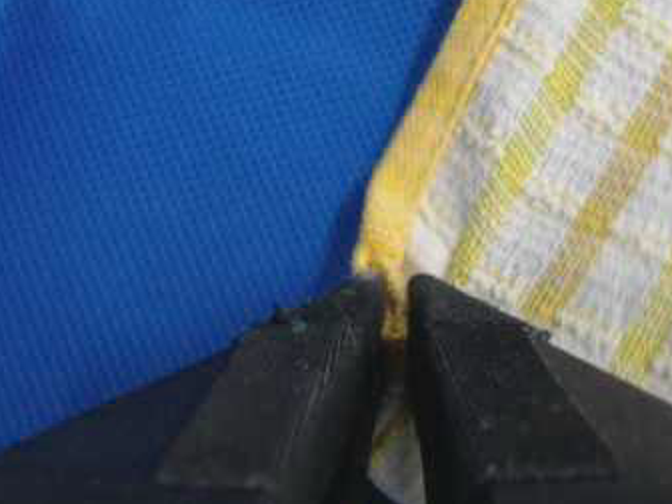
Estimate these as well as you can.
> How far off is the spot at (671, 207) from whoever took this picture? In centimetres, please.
15.4cm
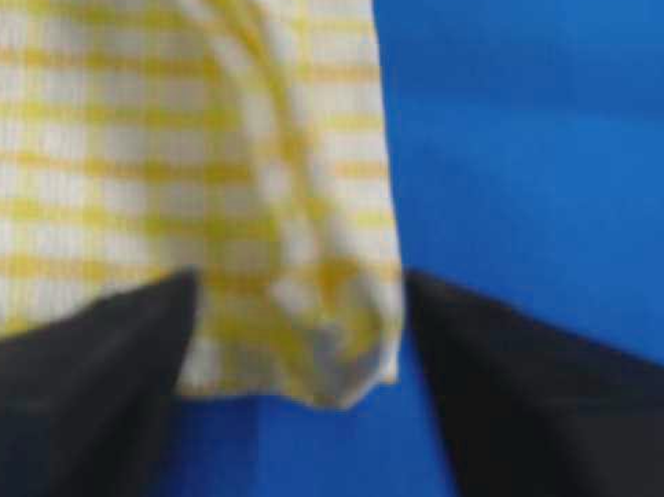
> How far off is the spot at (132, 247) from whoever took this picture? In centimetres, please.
18.6cm
